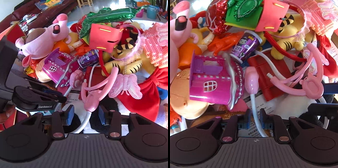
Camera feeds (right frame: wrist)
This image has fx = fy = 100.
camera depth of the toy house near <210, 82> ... 14 cm
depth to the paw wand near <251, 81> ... 16 cm
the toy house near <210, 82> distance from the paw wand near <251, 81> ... 7 cm
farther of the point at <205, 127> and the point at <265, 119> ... the point at <265, 119>
